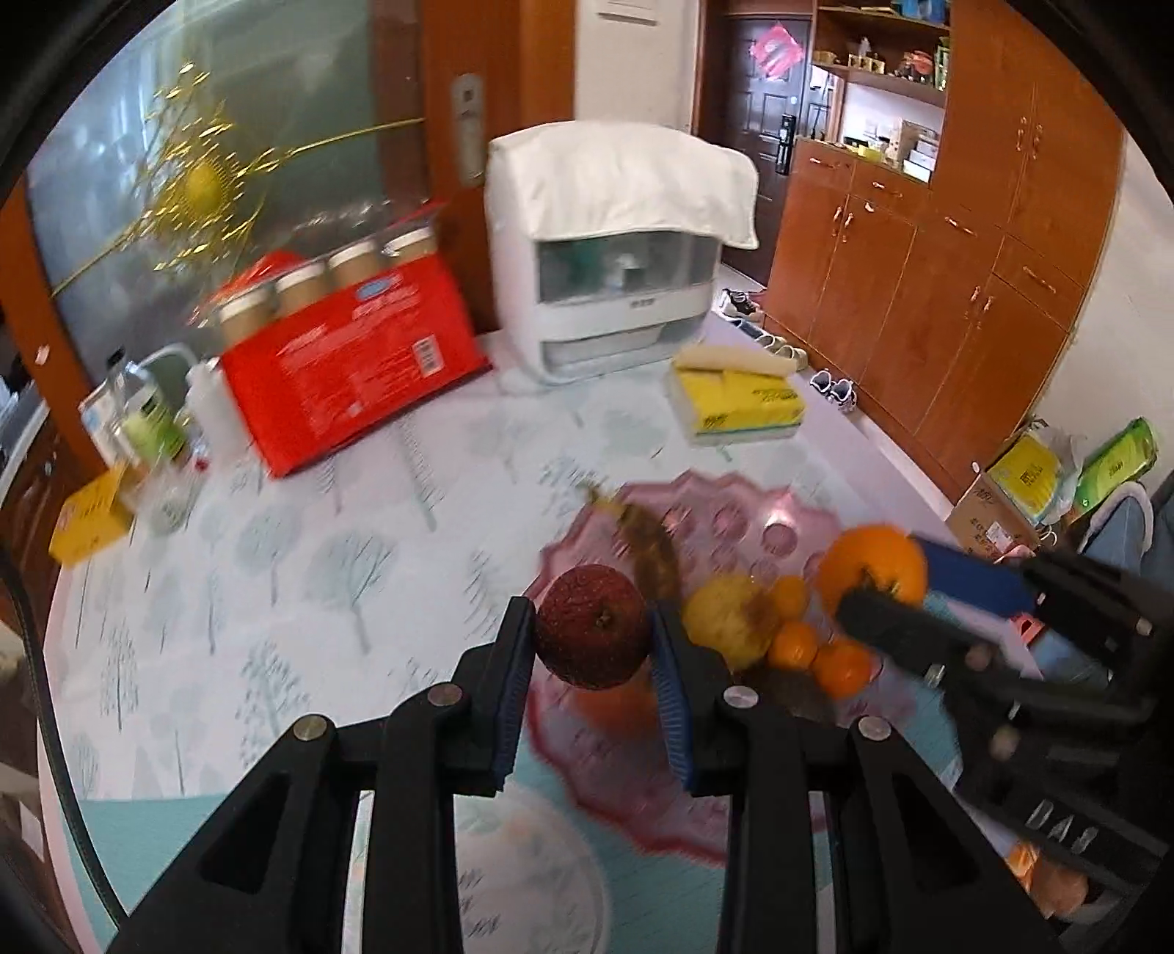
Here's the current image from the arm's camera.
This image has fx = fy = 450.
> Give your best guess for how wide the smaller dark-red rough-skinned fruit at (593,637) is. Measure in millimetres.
That'd be about 28 millimetres.
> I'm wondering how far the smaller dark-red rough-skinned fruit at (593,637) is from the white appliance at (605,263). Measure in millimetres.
It's about 436 millimetres.
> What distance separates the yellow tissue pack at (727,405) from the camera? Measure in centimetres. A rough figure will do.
Somewhere near 43 centimetres.
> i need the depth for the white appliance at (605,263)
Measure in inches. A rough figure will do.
The white appliance at (605,263) sits about 17 inches away.
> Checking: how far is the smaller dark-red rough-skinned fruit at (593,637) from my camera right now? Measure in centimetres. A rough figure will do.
I'd estimate 10 centimetres.
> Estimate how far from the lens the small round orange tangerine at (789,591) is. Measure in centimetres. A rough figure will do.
It's 30 centimetres away.
